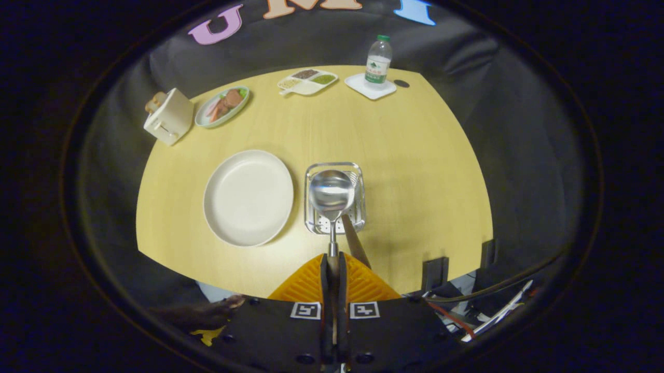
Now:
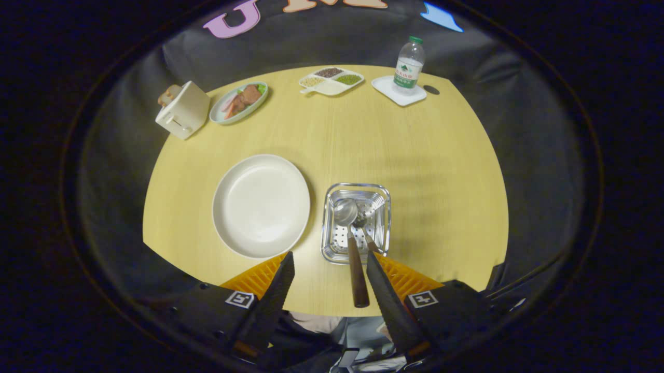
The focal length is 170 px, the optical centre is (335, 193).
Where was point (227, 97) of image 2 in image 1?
[211, 102]
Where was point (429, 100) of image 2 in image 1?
[399, 93]
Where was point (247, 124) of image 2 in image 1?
[231, 126]
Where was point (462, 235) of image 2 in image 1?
[442, 212]
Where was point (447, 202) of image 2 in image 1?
[422, 183]
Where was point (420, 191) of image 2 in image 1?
[395, 174]
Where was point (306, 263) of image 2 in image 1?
[295, 248]
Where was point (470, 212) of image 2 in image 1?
[447, 190]
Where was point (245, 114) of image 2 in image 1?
[229, 117]
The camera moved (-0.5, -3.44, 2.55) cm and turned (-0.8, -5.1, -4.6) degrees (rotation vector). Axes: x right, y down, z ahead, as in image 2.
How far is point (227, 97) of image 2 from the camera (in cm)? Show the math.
Same point in image 1: (211, 102)
Lens distortion: too large to triangulate
Estimated depth ≈ 42.7 cm
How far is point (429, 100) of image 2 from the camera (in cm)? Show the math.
Same point in image 1: (399, 93)
Lens distortion: too large to triangulate
Estimated depth ≈ 36.5 cm
